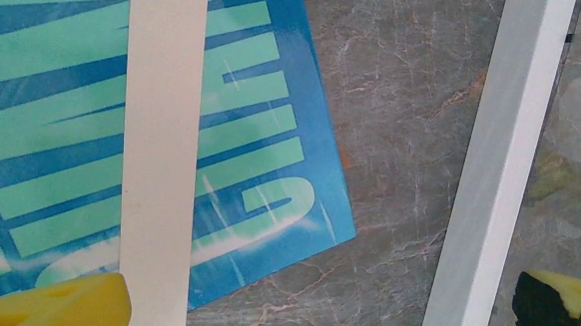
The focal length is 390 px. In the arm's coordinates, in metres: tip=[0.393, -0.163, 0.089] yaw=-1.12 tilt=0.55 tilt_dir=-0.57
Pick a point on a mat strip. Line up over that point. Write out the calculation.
Mat strip: at (160, 156)
Where the gripper would land: (237, 205)
Error right in the image ≈ -0.028 m
Error up in the image ≈ 0.023 m
Image right, in the arm's axes = (cos(yaw), sin(yaw)) = (cos(-1.12), sin(-1.12)) = (0.436, -0.900)
Image up, in the arm's axes = (-sin(yaw), cos(yaw)) = (0.900, 0.436)
Move = error right × image right + error up × image up = -0.028 × (0.436, -0.900) + 0.023 × (0.900, 0.436) = (0.008, 0.035) m
New position = tip + move = (0.393, -0.163) + (0.008, 0.035) = (0.401, -0.128) m
Length of the move = √(0.008² + 0.035²) = 0.036 m
Lined up before moving (within 0.02 m)? 0.036 ≥ 0.02, so no
